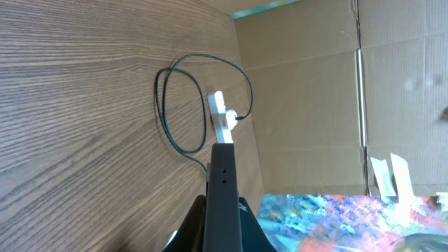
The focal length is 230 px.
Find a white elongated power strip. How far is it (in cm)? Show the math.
Pixel: (222, 116)
Edge pixels: (212, 119), (236, 114)
Size in pixels = sqrt((236 - 212)^2 + (119 - 114)^2) = 25 px
Physical size ≈ 6.8 cm
Depth = focal length * physical size / size in pixels = 230 * 6.8 / 25 = 62.6 cm
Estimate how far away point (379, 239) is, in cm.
97.2
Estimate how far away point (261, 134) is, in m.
1.021
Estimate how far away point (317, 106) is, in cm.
90.7
